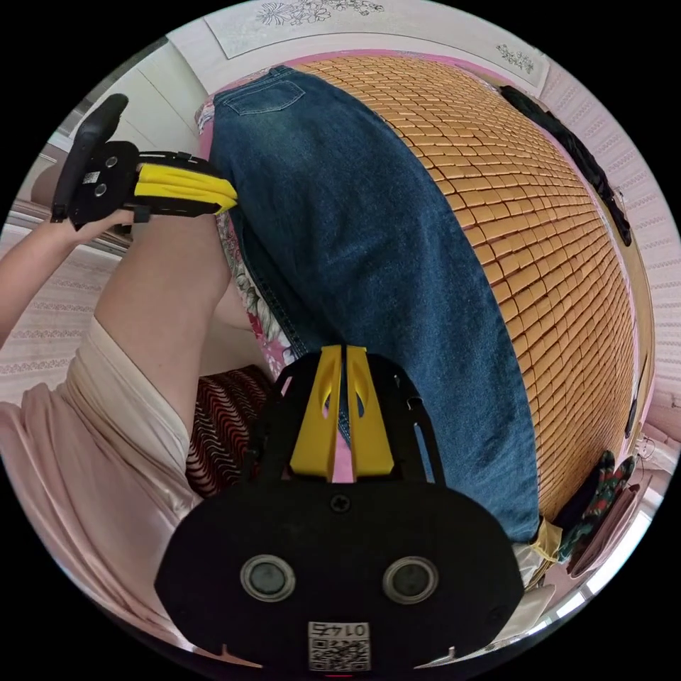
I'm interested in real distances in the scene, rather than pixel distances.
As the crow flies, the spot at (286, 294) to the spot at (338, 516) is sixteen centimetres.
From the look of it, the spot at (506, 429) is seventeen centimetres from the camera.
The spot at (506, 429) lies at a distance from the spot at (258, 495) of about twenty-five centimetres.
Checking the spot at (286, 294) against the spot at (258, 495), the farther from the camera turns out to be the spot at (286, 294).
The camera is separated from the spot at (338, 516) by four centimetres.
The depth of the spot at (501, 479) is nineteen centimetres.
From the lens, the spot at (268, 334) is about nineteen centimetres away.
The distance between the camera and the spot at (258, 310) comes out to eighteen centimetres.
